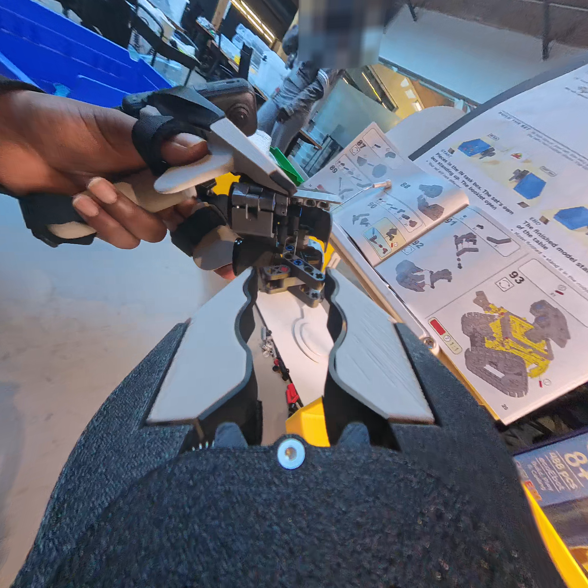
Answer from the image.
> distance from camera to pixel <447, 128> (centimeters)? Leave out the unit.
31.9
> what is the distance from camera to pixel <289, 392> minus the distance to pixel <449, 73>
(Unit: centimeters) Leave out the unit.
-343.6
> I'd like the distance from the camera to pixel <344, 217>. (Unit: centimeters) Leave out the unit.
32.1
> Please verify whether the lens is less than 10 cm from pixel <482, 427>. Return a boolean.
True
